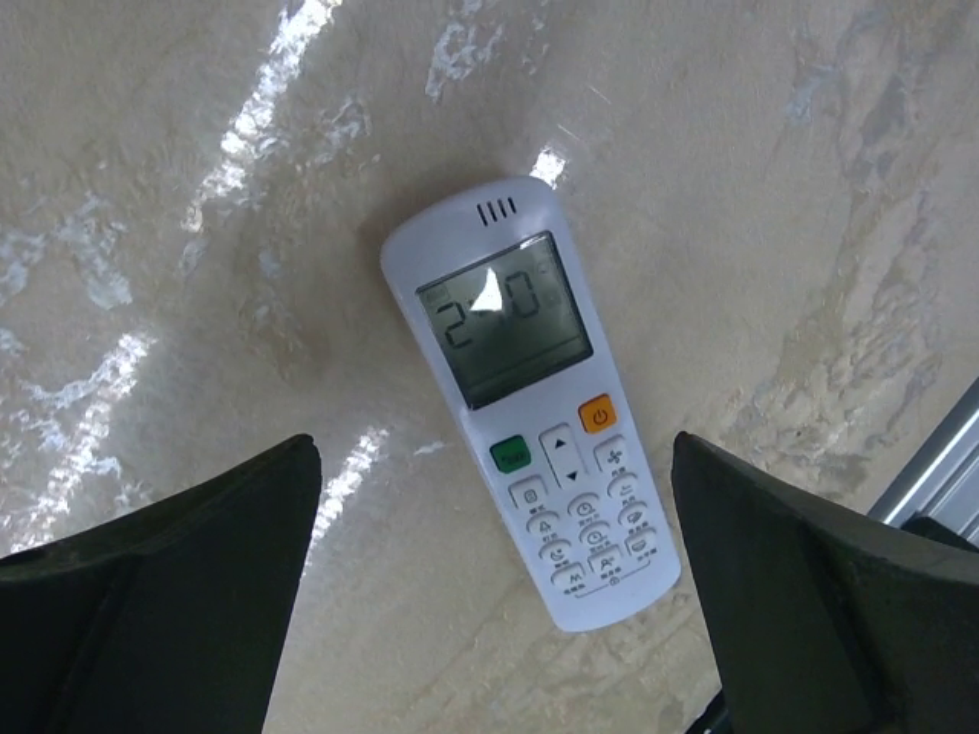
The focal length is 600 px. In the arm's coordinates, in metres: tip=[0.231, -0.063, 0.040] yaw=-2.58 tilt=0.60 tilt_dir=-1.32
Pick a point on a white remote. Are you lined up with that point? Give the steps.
White remote: at (528, 398)
Spot straight below the gripper: (486, 428)
Gap right in the picture: about 0.012 m
Gap up in the picture: about 0.008 m
Picture right, in the arm's axes = (cos(yaw), sin(yaw)) = (cos(-2.58), sin(-2.58)) = (-0.846, -0.533)
Picture up, in the arm's axes = (-sin(yaw), cos(yaw)) = (0.533, -0.846)
Move = gap right * picture right + gap up * picture up = 0.012 * (-0.846, -0.533) + 0.008 * (0.533, -0.846) = (-0.006, -0.013) m
Target = tip + move = (0.231, -0.063) + (-0.006, -0.013) = (0.225, -0.076) m
Length of the move = sqrt((-0.006)^2 + (-0.013)^2) = 0.014 m
Lined up (within 0.02 m)? 0.014 < 0.02, so yes
